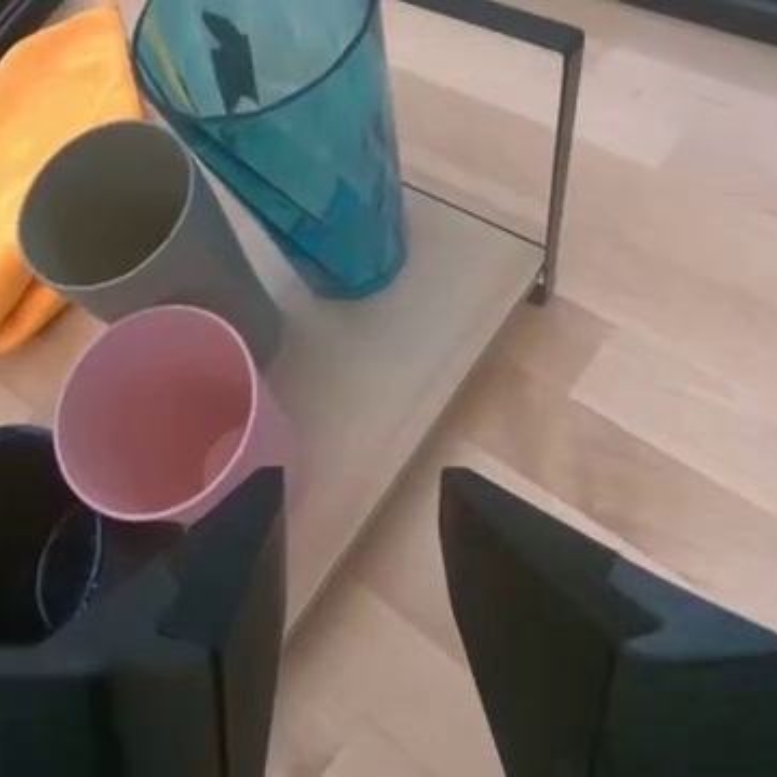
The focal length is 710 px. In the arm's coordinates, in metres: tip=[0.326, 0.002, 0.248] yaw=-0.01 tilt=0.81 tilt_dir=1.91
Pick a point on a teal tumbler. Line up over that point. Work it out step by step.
Teal tumbler: pixel (262, 76)
Going straight down, the gripper lands at: (511, 622)
Offset right in the image ≈ -0.060 m
Offset up in the image ≈ 0.193 m
Image right, in the arm's axes = (cos(yaw), sin(yaw)) = (cos(-0.01), sin(-0.01)) = (1.000, -0.010)
Image up, in the arm's axes = (-sin(yaw), cos(yaw)) = (0.010, 1.000)
Move = offset right * image right + offset up * image up = -0.060 * (1.000, -0.010) + 0.193 * (0.010, 1.000) = (-0.058, 0.194) m
Target = tip + move = (0.326, 0.002) + (-0.058, 0.194) = (0.268, 0.196) m
Distance to move = sqrt((-0.058)^2 + 0.194^2) = 0.202 m
Lined up before moving (within 0.02 m)? 0.202 >= 0.02, so no
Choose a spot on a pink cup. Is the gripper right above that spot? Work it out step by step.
Pink cup: pixel (171, 424)
Going straight down, the gripper lands at: (511, 622)
Offset right in the image ≈ -0.139 m
Offset up in the image ≈ 0.087 m
Image right, in the arm's axes = (cos(yaw), sin(yaw)) = (cos(-0.01), sin(-0.01)) = (1.000, -0.010)
Image up, in the arm's axes = (-sin(yaw), cos(yaw)) = (0.010, 1.000)
Move = offset right * image right + offset up * image up = -0.139 * (1.000, -0.010) + 0.087 * (0.010, 1.000) = (-0.138, 0.088) m
Target = tip + move = (0.326, 0.002) + (-0.138, 0.088) = (0.188, 0.090) m
Distance to move = sqrt((-0.138)^2 + 0.088^2) = 0.164 m
Lined up (within 0.02 m)? 0.164 >= 0.02, so no
